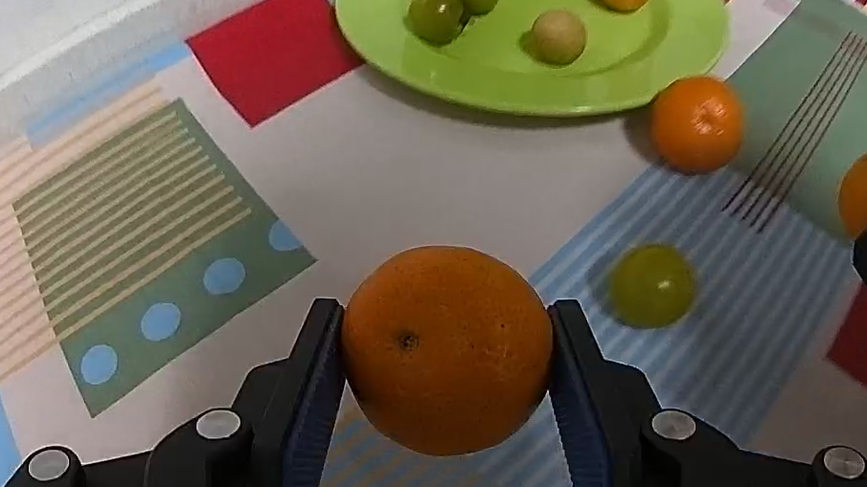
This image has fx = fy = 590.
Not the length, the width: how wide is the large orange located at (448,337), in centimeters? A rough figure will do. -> 4 centimeters, roughly.
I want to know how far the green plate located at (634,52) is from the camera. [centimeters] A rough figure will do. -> I'd say 29 centimeters.
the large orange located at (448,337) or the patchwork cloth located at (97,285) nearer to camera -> The large orange, by the look of it.
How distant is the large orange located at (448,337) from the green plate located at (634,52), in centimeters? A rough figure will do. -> I'd say 24 centimeters.
